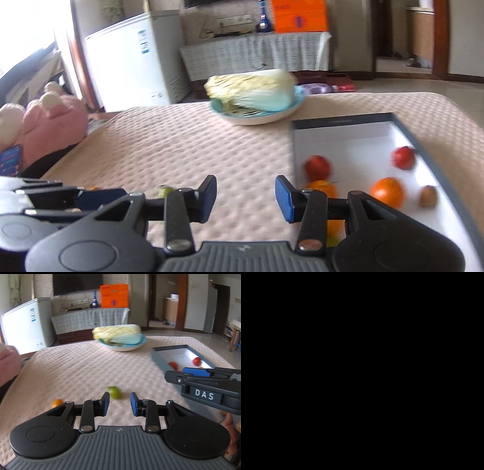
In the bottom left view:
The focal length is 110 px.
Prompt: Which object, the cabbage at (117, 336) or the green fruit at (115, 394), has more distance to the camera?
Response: the cabbage

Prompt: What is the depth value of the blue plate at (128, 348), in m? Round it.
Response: 0.39 meters

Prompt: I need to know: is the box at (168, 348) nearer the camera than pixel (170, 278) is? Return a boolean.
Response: true

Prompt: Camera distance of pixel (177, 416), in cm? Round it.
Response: 7 centimeters

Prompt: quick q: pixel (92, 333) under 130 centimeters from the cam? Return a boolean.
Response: false

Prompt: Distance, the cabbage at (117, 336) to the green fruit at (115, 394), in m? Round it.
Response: 0.27 meters

